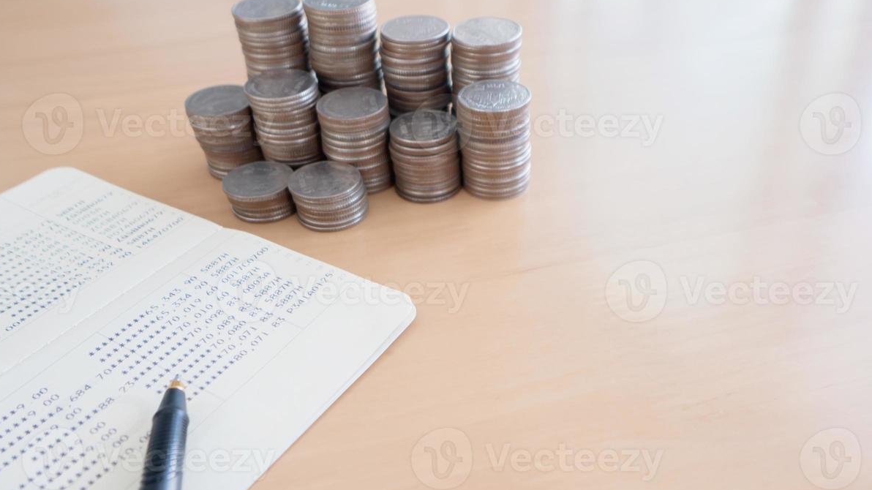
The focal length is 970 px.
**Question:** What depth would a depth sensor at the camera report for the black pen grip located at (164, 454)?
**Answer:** 8.5 inches.

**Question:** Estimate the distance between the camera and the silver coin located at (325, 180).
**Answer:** 11.5 inches.

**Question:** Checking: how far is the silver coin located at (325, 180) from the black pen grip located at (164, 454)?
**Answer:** 4.2 inches.

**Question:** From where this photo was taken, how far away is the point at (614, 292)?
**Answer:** 10.5 inches.

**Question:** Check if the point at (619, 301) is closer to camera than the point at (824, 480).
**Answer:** No.

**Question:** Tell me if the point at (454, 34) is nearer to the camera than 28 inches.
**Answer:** Yes.

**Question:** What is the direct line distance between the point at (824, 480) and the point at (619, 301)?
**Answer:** 2.8 inches.

